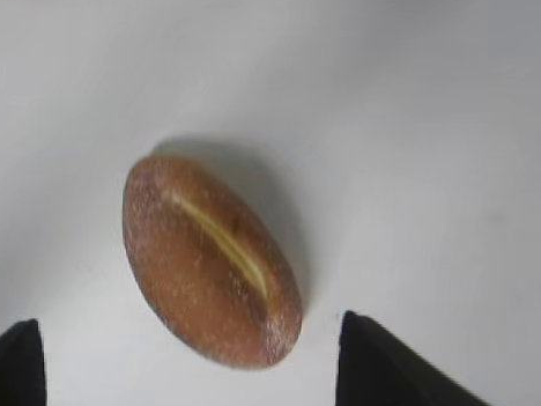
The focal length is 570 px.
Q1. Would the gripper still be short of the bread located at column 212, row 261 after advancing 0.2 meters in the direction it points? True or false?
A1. false

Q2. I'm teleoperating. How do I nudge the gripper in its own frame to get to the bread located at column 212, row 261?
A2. right: 0.012 meters, down: 0.033 meters and forward: 0.112 meters

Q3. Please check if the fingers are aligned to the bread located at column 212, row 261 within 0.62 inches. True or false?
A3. false

